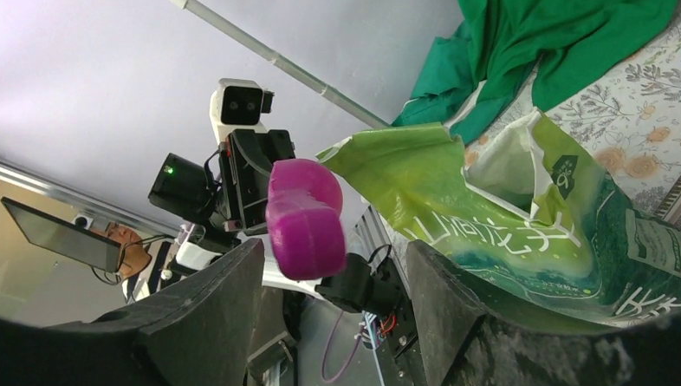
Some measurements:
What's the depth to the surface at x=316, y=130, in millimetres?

829

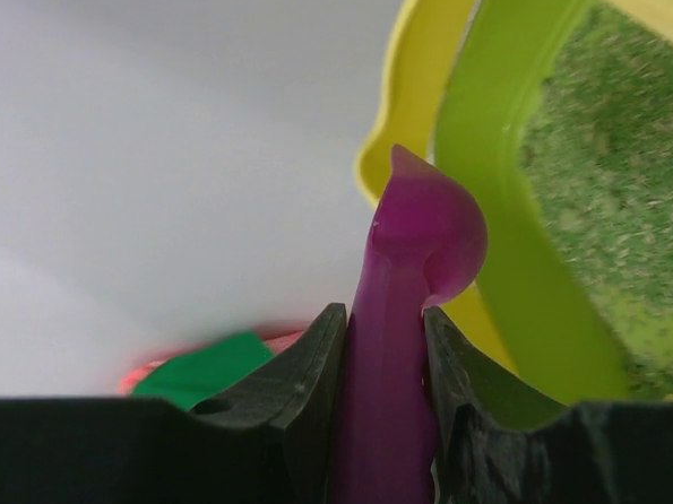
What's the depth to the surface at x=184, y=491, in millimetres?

40

